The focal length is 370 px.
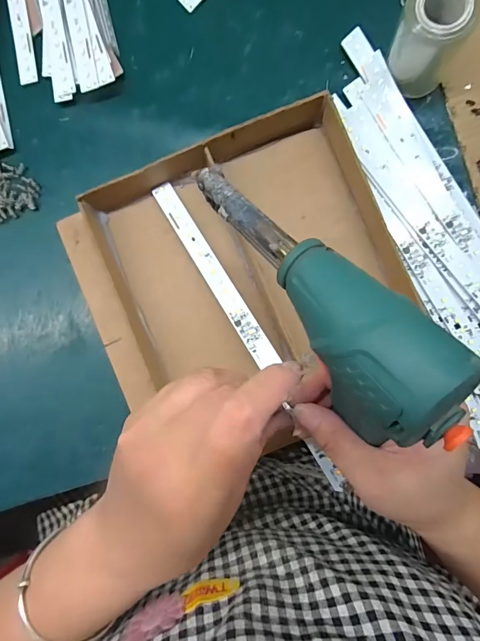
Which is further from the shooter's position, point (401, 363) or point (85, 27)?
point (85, 27)

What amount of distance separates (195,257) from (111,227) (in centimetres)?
8.4

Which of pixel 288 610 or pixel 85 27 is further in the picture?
pixel 85 27

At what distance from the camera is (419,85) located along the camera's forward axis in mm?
318

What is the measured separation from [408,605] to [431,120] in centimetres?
36.6

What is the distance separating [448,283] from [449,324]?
1.34 inches

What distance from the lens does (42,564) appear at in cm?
20.8

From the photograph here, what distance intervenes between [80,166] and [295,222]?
20.2 centimetres

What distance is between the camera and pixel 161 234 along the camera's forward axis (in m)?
0.325

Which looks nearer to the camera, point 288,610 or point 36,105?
point 288,610

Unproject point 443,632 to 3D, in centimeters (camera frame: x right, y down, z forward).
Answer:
(10.7, 16.4, 18.9)

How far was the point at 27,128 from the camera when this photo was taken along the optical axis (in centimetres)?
34.0

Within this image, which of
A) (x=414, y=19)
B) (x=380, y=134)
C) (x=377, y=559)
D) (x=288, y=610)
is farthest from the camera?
(x=380, y=134)

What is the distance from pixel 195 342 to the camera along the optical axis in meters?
0.312

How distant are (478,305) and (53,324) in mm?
361

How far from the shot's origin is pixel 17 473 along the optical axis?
1.050ft

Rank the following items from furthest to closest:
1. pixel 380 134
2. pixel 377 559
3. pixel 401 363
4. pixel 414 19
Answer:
pixel 380 134
pixel 414 19
pixel 377 559
pixel 401 363

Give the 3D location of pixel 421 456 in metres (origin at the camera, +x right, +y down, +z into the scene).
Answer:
(0.093, 0.070, 0.187)

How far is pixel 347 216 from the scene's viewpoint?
318mm

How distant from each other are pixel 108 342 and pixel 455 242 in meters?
0.307

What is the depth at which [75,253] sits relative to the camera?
13.01 inches

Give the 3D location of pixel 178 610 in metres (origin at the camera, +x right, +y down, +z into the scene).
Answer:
(-0.036, 0.171, 0.212)

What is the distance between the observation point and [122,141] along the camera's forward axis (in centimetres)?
33.9
